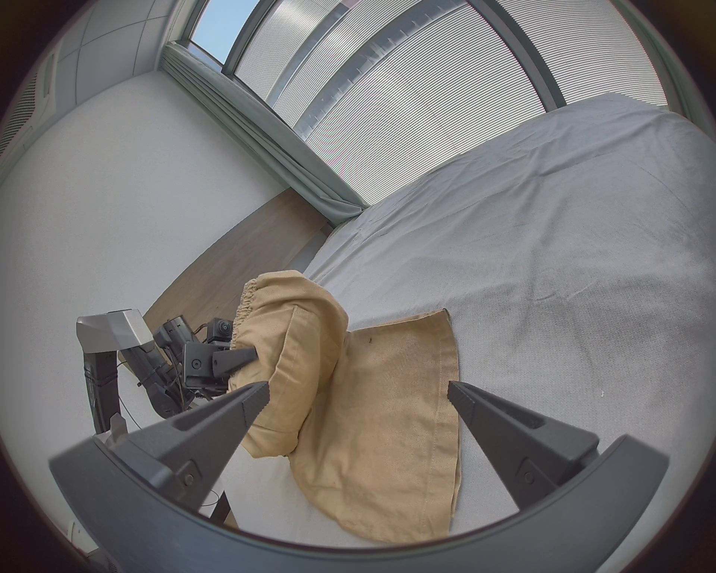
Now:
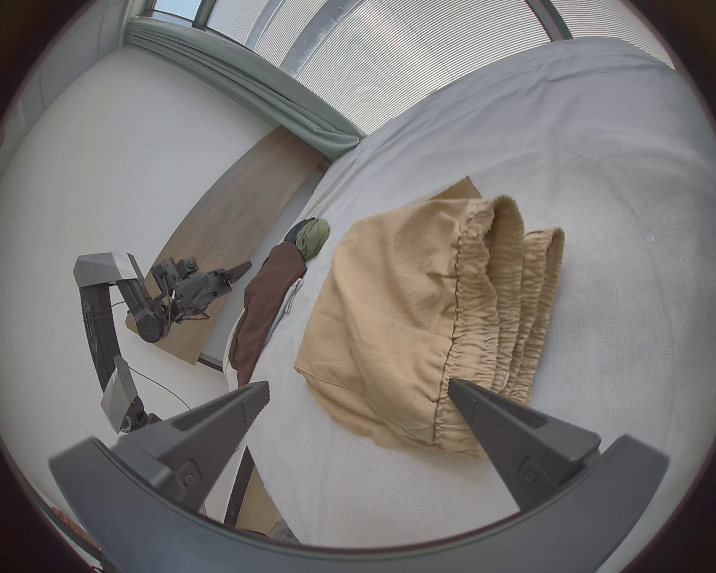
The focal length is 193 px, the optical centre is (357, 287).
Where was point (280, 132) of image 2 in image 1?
[290, 193]
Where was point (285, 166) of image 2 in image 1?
[291, 228]
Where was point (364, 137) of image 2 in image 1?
[366, 207]
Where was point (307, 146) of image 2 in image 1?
[313, 210]
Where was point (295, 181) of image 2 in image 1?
[299, 243]
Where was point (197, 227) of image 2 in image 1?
[201, 276]
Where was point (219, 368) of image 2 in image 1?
hidden
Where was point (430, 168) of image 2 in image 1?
[417, 276]
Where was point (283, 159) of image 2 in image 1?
[290, 221]
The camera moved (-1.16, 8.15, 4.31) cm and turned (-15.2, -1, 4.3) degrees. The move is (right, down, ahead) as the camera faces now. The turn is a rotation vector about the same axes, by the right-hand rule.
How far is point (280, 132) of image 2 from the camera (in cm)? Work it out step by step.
Same point in image 1: (290, 193)
Lens distortion: too large to triangulate
Depth by eye ≈ 103.1 cm
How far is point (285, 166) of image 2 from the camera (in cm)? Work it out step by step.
Same point in image 1: (291, 228)
Lens distortion: too large to triangulate
Depth by eye ≈ 105.2 cm
